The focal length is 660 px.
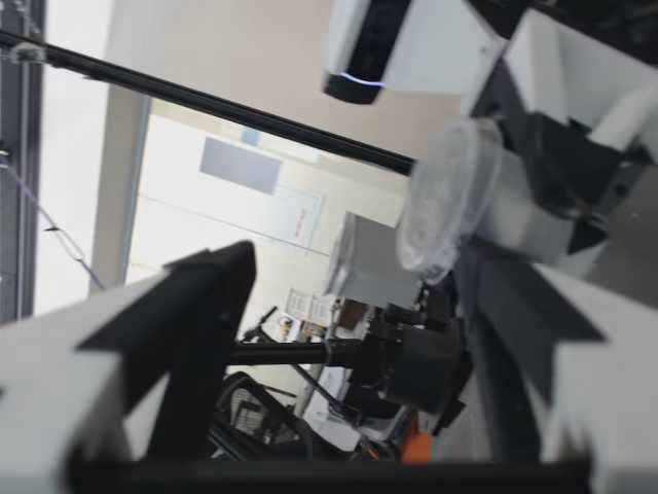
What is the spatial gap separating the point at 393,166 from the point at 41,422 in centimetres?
88.5

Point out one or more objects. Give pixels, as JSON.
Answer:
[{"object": "cup", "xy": [447, 201]}]

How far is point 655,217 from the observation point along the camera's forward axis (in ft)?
1.603

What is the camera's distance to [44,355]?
0.068 m

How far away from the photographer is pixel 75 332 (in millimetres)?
73

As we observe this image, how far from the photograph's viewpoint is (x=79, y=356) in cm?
6.8

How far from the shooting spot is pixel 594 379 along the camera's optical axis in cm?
6.3

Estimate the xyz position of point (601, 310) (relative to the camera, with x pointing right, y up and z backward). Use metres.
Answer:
(0.033, -0.006, -0.078)

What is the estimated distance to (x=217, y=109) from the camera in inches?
37.28

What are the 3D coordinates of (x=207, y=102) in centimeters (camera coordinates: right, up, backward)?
(-17.1, 22.2, -94.5)

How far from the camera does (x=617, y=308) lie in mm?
79

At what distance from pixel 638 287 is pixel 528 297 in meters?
0.448

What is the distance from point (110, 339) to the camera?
0.236 ft
